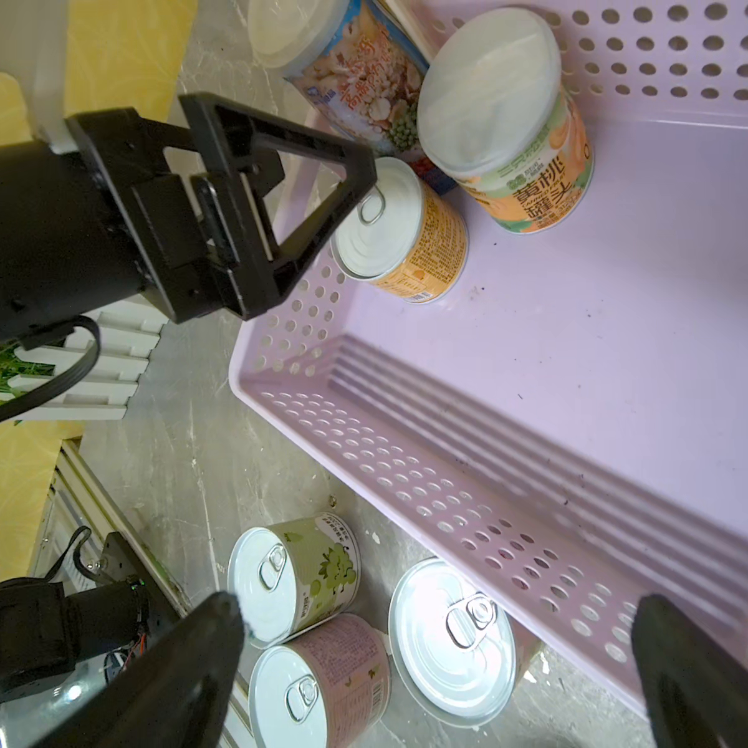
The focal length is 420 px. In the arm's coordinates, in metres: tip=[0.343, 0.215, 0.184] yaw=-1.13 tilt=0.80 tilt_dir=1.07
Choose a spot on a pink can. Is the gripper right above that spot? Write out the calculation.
Pink can: pixel (318, 679)
Where the gripper would land: (586, 515)
Error right in the picture ≈ -0.157 m
Error up in the picture ≈ -0.102 m
Picture right, in the arm's axes = (cos(yaw), sin(yaw)) = (cos(-1.13), sin(-1.13)) = (0.427, -0.904)
Picture up, in the arm's axes = (-sin(yaw), cos(yaw)) = (0.904, 0.427)
Move = error right × picture right + error up × picture up = -0.157 × (0.427, -0.904) + (-0.102) × (0.904, 0.427) = (-0.159, 0.098) m
New position = tip + move = (0.343, 0.215) + (-0.159, 0.098) = (0.184, 0.313) m
Distance to move = √((-0.159)² + 0.098²) = 0.187 m
Lined up (within 0.02 m)? 0.187 ≥ 0.02, so no
